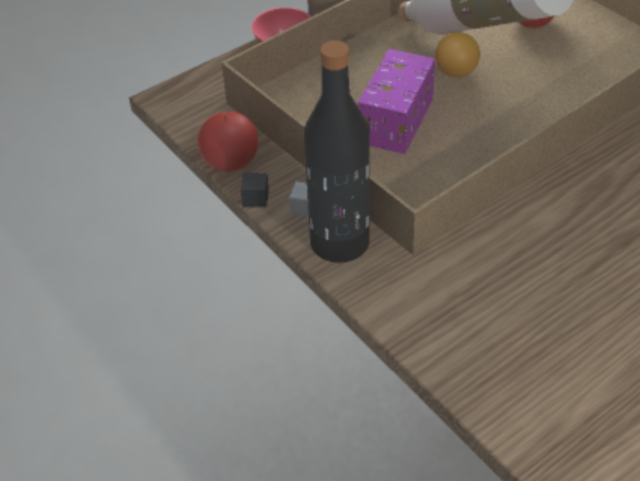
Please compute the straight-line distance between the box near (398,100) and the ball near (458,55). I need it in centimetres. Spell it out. sixteen centimetres
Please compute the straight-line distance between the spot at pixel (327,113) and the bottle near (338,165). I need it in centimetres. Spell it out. six centimetres
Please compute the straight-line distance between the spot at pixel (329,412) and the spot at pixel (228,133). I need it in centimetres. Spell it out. eighty centimetres
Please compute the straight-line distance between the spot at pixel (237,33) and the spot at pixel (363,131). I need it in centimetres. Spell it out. one hundred seventy-five centimetres
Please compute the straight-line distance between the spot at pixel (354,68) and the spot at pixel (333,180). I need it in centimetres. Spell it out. forty-one centimetres
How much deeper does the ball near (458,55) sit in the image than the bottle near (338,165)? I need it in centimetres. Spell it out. thirty-one centimetres
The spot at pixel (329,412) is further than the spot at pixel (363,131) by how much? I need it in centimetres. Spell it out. eighty-three centimetres
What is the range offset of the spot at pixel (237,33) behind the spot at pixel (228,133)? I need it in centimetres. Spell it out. one hundred forty-eight centimetres
